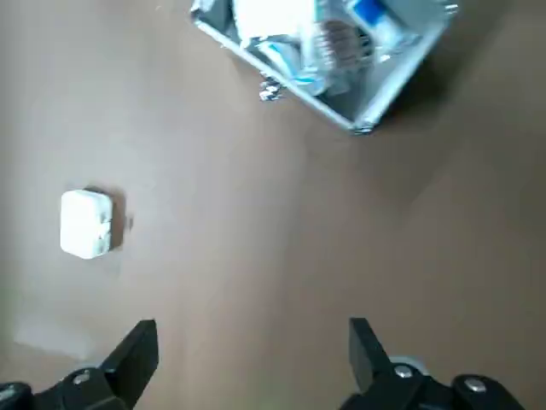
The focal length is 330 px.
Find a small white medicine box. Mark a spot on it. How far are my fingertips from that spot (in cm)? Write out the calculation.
Where the fingertips would meet: at (256, 322), depth ≈ 15.6 cm
Small white medicine box: at (86, 224), depth ≈ 55.0 cm
Ahead = object depth - fingertip depth = 55.0 - 15.6 = 39.4 cm
Right of the fingertips ≈ -30.6 cm
Down from the fingertips ≈ -2.5 cm
Distance = √(ahead² + right² + down²) = √(39.4² + (-30.6)² + (-2.5)²) = 49.9 cm
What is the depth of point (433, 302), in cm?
51.8
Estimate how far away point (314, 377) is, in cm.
57.9
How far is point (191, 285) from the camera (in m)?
0.58
